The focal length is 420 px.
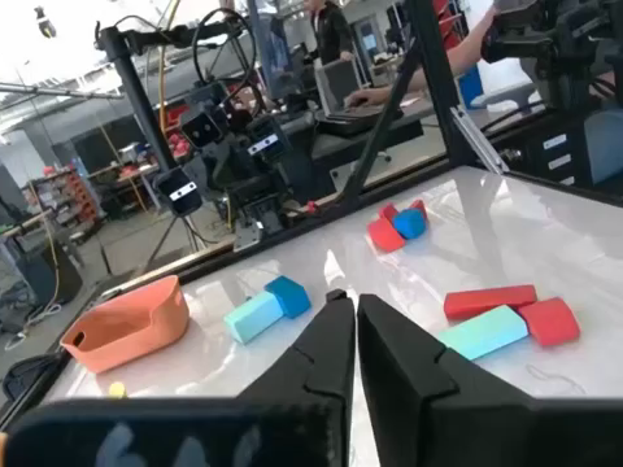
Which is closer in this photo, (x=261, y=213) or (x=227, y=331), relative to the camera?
(x=227, y=331)

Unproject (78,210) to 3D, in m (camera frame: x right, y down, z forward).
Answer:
(-2.085, -0.203, 3.774)

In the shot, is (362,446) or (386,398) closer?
(386,398)

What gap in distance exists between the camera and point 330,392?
59 millimetres

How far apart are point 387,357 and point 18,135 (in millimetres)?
4499

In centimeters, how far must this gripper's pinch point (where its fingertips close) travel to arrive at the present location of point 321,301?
30.2

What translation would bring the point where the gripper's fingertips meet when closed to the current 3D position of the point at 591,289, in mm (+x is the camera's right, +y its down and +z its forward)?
(188, 20, 185)

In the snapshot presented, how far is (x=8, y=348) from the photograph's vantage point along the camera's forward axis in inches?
99.87

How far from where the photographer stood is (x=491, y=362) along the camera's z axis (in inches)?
10.78

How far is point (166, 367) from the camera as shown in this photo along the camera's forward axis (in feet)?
1.343

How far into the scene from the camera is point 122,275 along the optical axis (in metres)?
2.814

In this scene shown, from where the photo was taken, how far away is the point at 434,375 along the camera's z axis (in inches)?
2.51

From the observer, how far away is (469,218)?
1.446ft

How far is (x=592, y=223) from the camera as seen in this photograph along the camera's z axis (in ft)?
1.175

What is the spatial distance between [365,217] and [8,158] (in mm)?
4150

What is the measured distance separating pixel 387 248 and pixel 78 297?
293.9cm

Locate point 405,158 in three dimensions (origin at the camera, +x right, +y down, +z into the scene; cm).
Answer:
(15.2, -12.0, 67.7)

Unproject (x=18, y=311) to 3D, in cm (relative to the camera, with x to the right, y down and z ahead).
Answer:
(-213.4, 57.3, 306.2)

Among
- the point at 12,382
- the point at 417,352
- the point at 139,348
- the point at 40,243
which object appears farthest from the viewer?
the point at 40,243

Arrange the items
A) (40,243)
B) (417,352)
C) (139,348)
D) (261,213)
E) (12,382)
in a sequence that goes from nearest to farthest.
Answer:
(417,352), (139,348), (12,382), (261,213), (40,243)

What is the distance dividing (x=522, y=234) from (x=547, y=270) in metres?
0.061

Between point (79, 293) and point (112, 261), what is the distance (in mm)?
347

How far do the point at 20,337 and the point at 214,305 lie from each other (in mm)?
2788

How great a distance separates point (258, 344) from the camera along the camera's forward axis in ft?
1.271

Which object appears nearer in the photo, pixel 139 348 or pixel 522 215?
pixel 522 215

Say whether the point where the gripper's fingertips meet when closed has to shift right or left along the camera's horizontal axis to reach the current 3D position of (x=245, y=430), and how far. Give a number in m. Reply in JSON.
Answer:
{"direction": "left", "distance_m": 0.017}

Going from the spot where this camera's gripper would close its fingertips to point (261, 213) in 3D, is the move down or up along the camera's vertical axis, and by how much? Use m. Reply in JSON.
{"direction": "up", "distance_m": 0.051}
